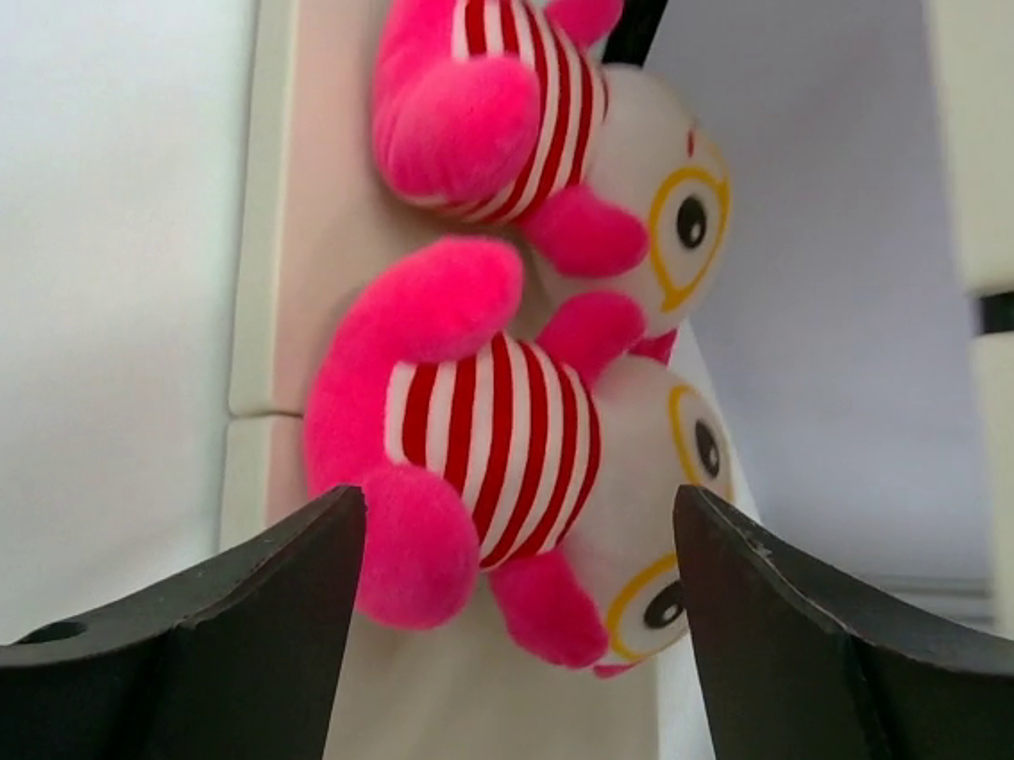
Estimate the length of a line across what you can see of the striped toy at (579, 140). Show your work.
Actual size ≈ 15.7 cm
Edges: (386, 22), (724, 230)
Apparent size = sqrt((724 - 386)^2 + (230 - 22)^2) = 397 px
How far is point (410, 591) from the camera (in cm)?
18.0
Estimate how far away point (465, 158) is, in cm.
21.0
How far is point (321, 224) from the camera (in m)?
0.24
